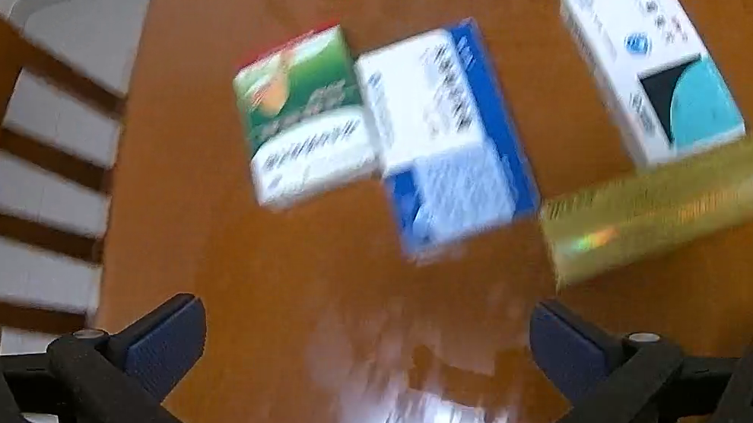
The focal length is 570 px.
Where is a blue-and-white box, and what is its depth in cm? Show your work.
Location: (444, 135)
Edge pixels: (379, 160), (509, 115)
Size in the image = sqrt((509 - 379)^2 + (160 - 115)^2) = 138 px
Physical size ≈ 6.7 cm
Distance from the camera = focal length * physical size / size in the image = 570 * 6.7 / 138 = 27.7 cm
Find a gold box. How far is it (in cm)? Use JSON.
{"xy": [667, 203], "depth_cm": 22.9}
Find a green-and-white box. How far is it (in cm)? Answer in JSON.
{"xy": [306, 113], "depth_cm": 29.4}
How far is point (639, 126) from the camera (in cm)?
24.2
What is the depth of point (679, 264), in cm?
24.0
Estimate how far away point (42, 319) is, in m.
0.451
